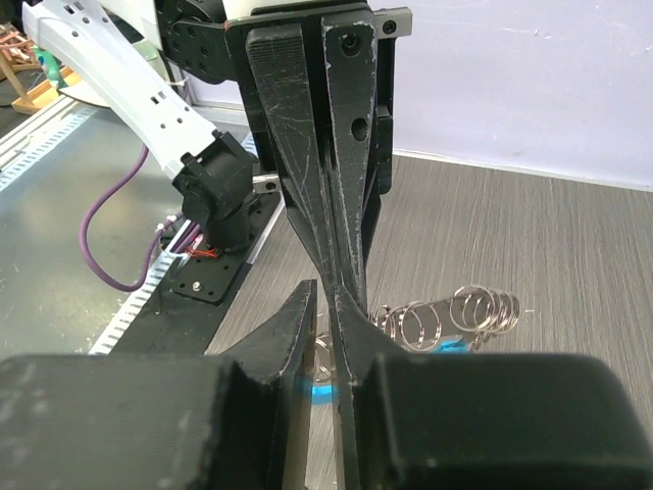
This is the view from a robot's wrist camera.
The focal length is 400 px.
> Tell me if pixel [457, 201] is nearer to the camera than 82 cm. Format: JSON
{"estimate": true}
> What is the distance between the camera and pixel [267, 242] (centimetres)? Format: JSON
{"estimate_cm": 53}
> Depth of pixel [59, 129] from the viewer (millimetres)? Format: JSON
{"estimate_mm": 743}
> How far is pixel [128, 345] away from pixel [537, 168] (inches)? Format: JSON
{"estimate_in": 24}
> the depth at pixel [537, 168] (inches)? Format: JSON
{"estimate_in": 24}
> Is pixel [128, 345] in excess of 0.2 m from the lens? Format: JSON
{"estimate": true}
